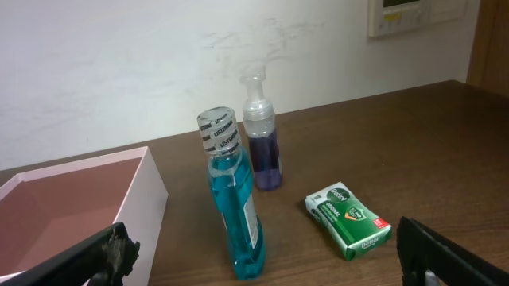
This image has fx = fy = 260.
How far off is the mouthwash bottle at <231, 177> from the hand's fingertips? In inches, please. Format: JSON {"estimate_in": 4.7}
